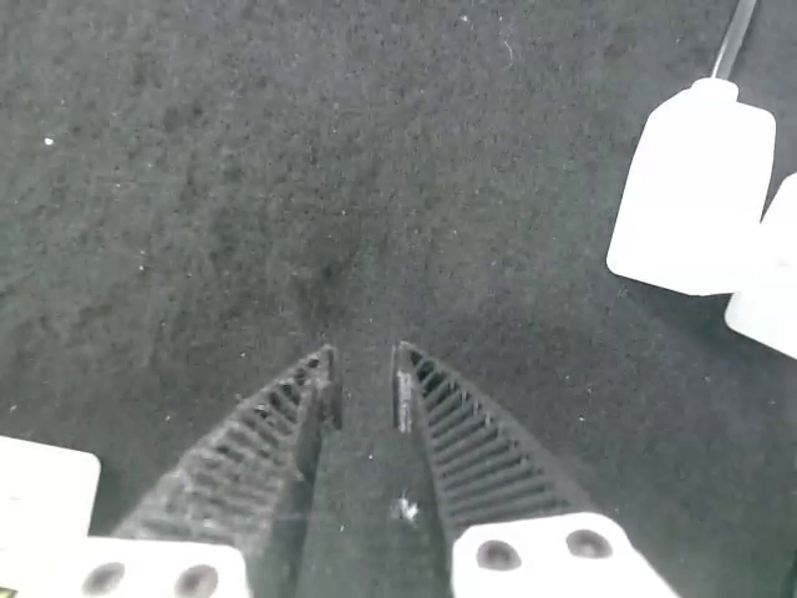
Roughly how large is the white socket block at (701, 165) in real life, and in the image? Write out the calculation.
Real size ≈ 6.1 cm
Endpoints: (671, 290), (723, 79)
Size in the image = √((723 - 671)² + (290 - 79)²) = 217 px
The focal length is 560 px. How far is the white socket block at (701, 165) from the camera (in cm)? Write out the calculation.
Depth = focal length × real size / size in the image = 560 × 6.1 / 217 = 15.7 cm
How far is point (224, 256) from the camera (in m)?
0.157
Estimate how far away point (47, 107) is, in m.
0.159
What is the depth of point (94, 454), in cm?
15.3
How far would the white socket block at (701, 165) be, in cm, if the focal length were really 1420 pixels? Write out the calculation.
Depth = focal length × real size / size in the image = 1420 × 6.1 / 217 = 39.9 cm
